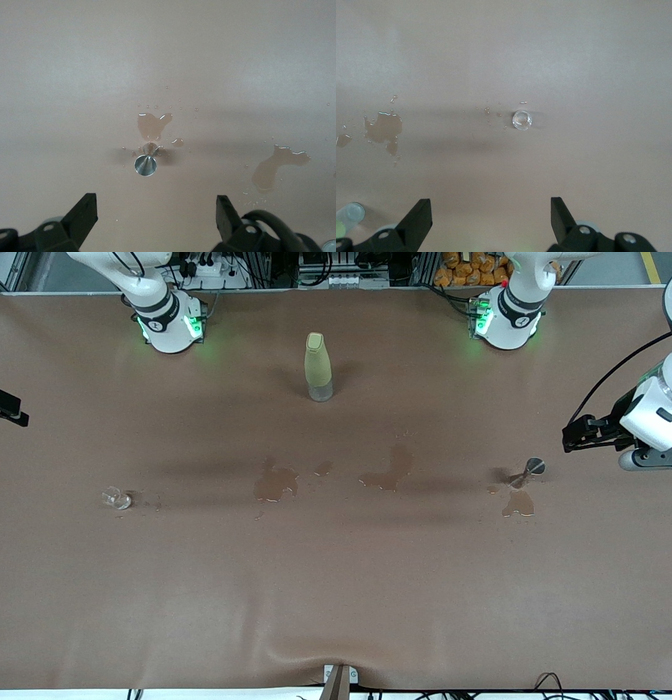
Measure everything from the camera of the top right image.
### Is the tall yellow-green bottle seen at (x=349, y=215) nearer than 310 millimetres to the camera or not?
Nope.

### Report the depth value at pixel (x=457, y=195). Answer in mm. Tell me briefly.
Estimated at 663 millimetres.

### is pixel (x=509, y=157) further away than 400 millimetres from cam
Yep.

